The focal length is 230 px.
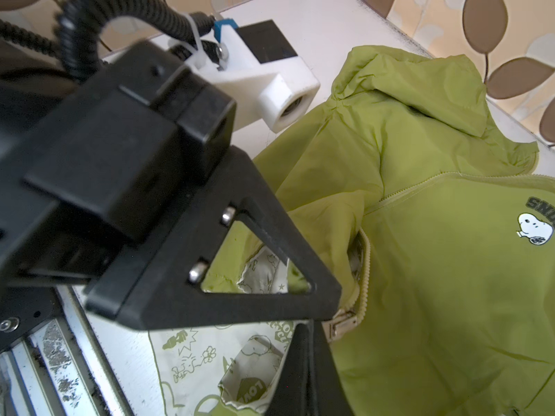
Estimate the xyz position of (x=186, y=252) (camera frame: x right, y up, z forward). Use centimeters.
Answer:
(-2.9, -1.4, 8.2)

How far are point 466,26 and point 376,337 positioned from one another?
55.7 centimetres

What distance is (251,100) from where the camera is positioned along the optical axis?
12.6 cm

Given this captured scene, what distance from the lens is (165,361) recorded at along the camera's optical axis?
0.876 ft

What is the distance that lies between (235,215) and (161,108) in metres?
0.041

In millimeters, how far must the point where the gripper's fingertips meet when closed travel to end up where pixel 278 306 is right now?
16

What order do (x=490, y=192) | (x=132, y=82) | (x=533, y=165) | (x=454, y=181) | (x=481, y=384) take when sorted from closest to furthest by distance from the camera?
(x=132, y=82) → (x=481, y=384) → (x=490, y=192) → (x=454, y=181) → (x=533, y=165)

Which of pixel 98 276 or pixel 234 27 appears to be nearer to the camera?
pixel 98 276

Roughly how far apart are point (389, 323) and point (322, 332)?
0.222 metres

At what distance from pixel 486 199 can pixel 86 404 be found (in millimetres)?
466

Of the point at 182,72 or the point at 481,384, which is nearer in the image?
the point at 182,72

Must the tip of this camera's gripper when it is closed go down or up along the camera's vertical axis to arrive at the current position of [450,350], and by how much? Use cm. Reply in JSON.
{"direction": "down", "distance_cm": 9.7}

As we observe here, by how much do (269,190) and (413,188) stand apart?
27.2 cm

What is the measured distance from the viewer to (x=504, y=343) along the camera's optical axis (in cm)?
21.6

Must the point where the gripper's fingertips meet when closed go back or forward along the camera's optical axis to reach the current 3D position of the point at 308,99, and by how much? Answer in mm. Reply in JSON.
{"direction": "forward", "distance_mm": 40}

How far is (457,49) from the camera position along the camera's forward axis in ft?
1.422

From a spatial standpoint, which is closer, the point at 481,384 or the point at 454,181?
the point at 481,384

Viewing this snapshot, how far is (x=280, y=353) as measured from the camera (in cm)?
26.1

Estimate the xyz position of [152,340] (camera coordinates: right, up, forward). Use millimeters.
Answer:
(-132, -134, 275)

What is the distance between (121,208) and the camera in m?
0.063

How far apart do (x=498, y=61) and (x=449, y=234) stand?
1.257 ft

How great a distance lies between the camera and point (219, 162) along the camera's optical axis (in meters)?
0.093

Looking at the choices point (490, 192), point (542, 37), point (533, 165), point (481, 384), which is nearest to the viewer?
point (481, 384)

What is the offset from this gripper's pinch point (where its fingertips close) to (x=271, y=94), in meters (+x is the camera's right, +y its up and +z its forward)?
(-0.015, 0.105, 0.030)

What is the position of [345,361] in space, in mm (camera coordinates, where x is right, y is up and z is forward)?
(72, -150, 239)

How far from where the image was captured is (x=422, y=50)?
0.451m

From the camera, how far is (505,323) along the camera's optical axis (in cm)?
22.0
